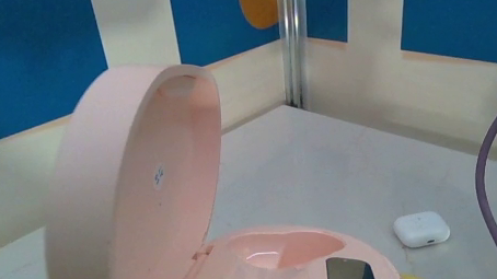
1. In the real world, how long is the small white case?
6.2cm
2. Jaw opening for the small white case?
4.2cm
